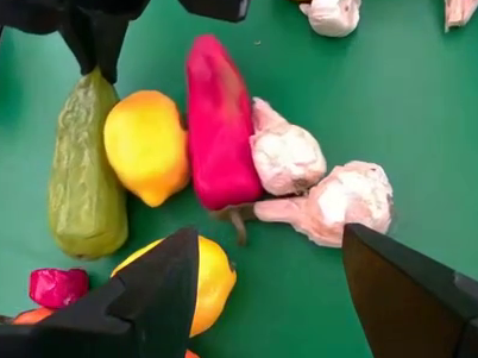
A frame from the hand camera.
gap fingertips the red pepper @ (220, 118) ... 111 millimeters
